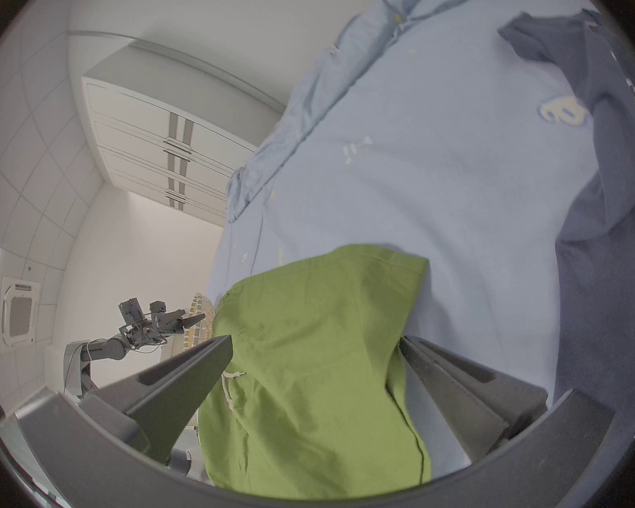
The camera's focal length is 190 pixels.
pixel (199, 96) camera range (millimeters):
867
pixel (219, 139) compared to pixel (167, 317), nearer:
pixel (167, 317)
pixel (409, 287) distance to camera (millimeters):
119
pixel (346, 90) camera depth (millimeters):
331
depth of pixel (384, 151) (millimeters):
182
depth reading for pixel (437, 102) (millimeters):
136
